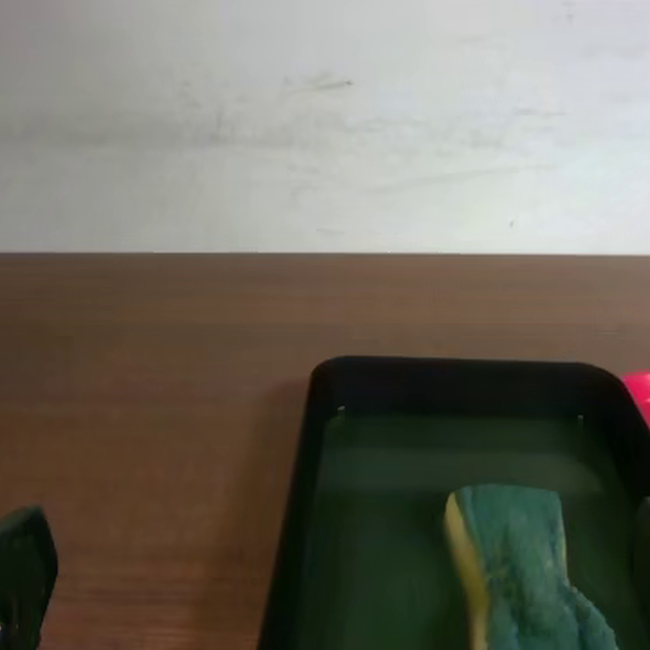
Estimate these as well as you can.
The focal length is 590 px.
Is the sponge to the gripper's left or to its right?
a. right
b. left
a. right

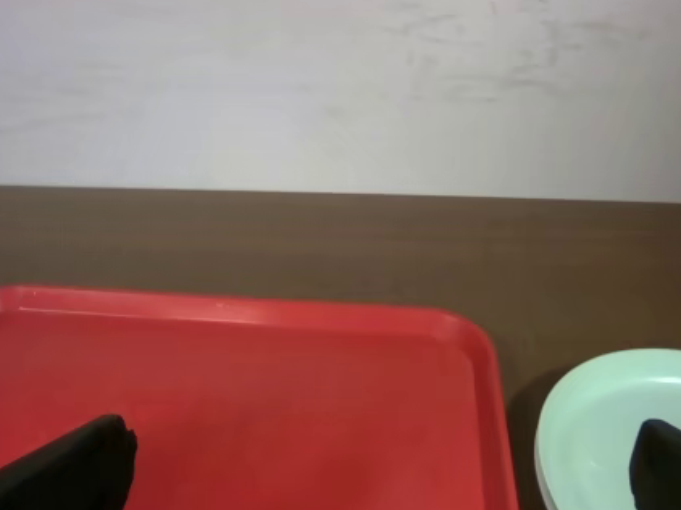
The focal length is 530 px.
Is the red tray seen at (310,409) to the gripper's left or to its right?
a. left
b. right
a. left

